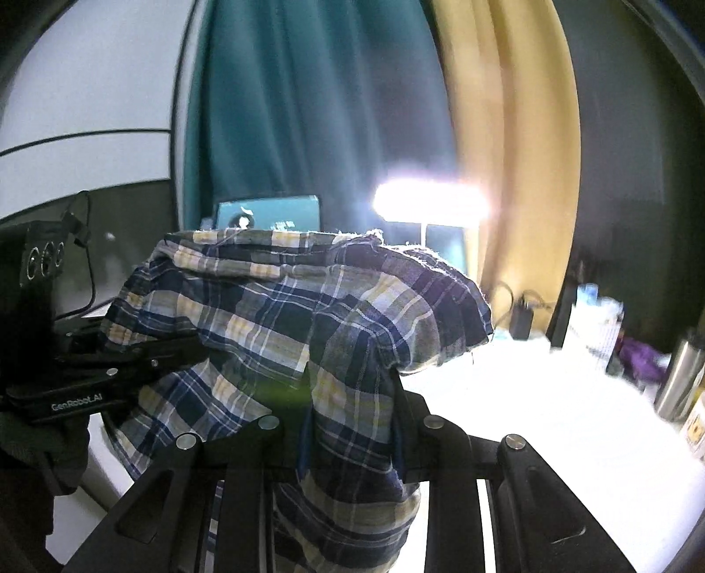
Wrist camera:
What is the depth value of the spot at <315, 160>?
=> 19.8 inches
What is the depth value of the spot at <465, 145>?
=> 13.5 inches
What is the depth value of the spot at <492, 382>?
=> 15.6 inches
